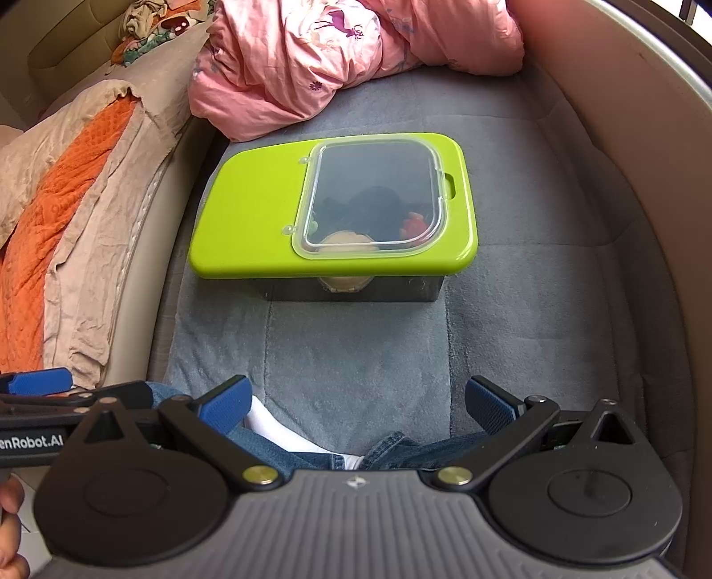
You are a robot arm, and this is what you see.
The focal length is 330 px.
I need to know if point column 172, row 378 is closer than 37 inches to the camera. Answer yes or no.
Answer:
yes
Looking at this photo, is point column 579, row 281 farther from the camera than point column 513, row 58? Answer yes or no.
Answer:
no
Give me the depth of point column 153, row 59. Measure in inches.
Answer:
The distance from the camera to point column 153, row 59 comes out to 33.3 inches.
What's the z-distance of point column 565, row 359 from the camera, in inches?
Answer:
Point column 565, row 359 is at a depth of 15.7 inches.
Measure point column 153, row 59 to point column 169, row 123, straight line. Measure in inches.
Answer:
The segment joining point column 153, row 59 and point column 169, row 123 has a length of 17.1 inches.
what's the real distance point column 171, row 230 to point column 172, row 378
Measure in inches.
Answer:
Taking depth into account, point column 171, row 230 and point column 172, row 378 are 25.5 inches apart.
